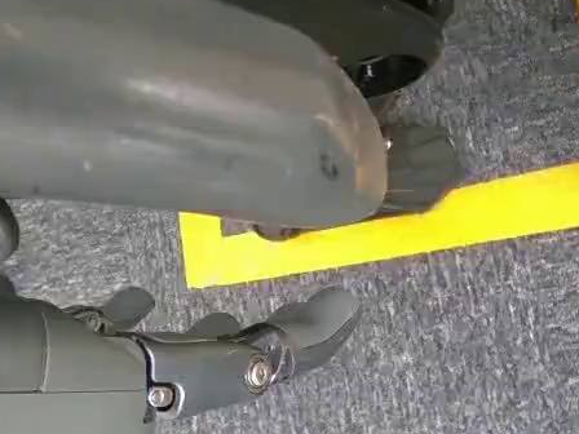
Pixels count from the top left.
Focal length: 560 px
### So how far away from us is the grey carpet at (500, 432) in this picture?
588 mm

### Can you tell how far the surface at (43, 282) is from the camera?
854 mm

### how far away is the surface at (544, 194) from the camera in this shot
602 mm

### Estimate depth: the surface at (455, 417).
605 mm

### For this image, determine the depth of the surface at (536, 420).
578 mm

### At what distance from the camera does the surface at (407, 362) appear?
631 mm

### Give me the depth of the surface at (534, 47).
621 mm

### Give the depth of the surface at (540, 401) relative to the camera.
579 mm

